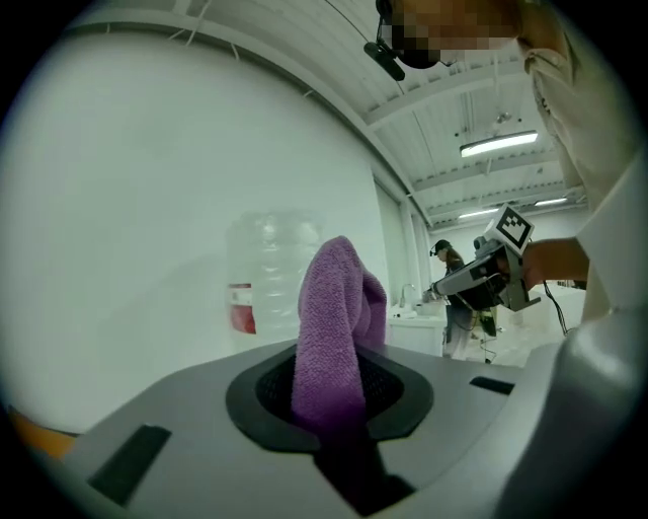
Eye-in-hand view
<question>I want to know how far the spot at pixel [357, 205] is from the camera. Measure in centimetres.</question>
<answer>126.5 centimetres</answer>
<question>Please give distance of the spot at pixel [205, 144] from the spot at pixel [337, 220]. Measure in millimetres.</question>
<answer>854 millimetres</answer>
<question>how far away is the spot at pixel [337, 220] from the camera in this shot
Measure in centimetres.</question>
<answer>102.0 centimetres</answer>
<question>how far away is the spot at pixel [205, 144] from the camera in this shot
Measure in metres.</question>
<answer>0.454 metres</answer>
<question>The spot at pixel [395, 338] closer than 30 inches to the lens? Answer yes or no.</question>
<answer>no</answer>
